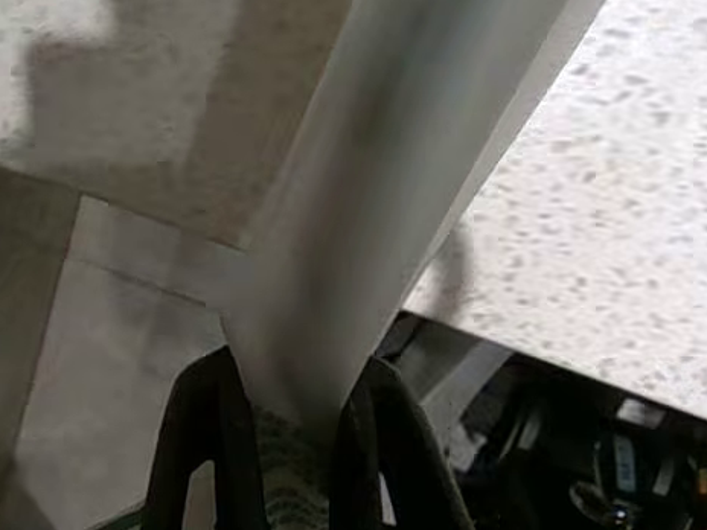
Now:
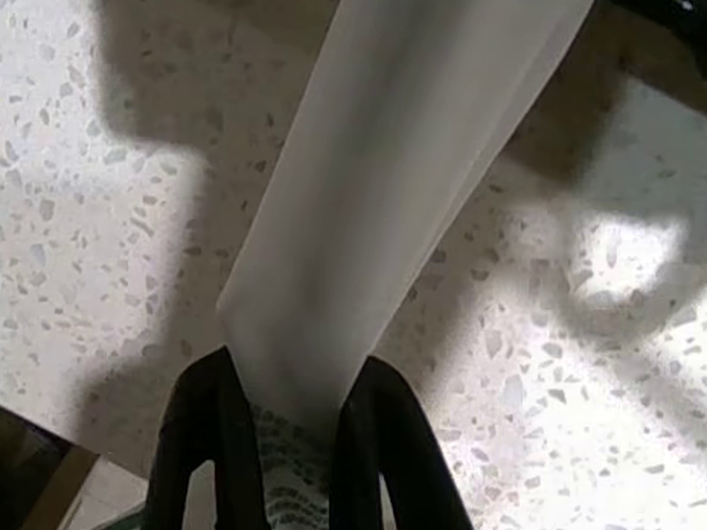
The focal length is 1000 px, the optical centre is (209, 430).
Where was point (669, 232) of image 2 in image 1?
out of view
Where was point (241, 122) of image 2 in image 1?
out of view
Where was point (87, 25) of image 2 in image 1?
out of view
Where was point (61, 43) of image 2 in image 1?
out of view
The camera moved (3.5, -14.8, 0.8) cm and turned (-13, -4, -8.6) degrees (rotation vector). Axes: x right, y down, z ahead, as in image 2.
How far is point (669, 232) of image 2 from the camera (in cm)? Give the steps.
In image 1: out of view, so can't triangulate
Estimated depth ≈ 19.5 cm
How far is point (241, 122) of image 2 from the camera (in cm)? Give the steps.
In image 1: out of view, so can't triangulate
Estimated depth ≈ 20.5 cm
